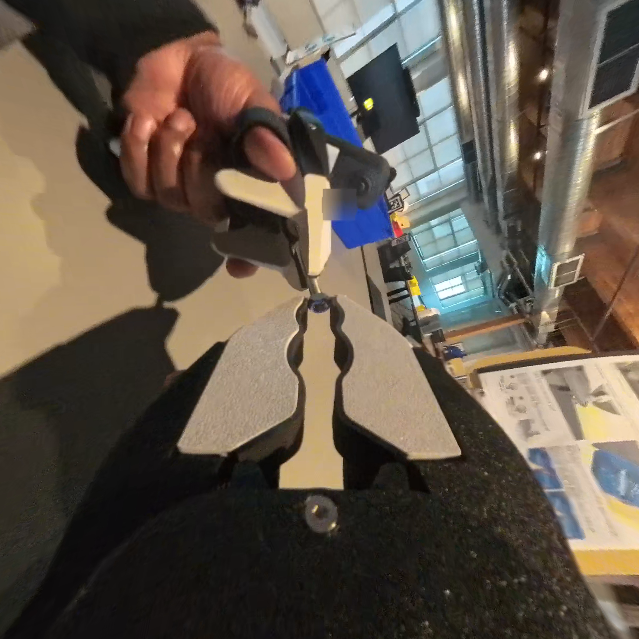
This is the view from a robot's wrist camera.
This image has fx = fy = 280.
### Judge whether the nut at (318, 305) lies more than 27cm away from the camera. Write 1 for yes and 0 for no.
0

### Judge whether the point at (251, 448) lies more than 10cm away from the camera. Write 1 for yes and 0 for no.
0

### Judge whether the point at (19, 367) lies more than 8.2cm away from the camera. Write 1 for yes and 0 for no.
1

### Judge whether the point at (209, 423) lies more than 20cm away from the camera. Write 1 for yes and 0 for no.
0

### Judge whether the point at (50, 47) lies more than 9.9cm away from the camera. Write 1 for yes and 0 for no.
1

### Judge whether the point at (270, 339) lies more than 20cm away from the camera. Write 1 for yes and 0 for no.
0

